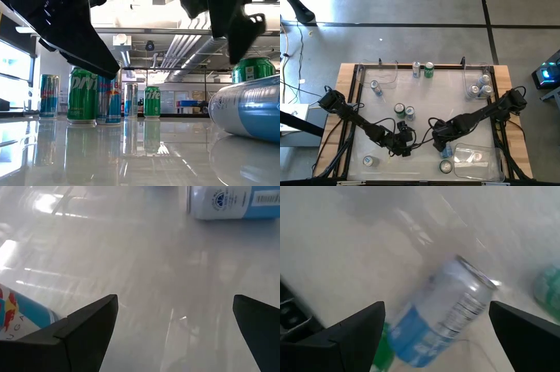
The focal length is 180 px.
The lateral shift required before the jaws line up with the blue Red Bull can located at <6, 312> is 11.7 centimeters left.
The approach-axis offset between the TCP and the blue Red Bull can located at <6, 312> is 1.2 centimeters.
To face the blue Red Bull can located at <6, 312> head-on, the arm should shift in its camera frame down.
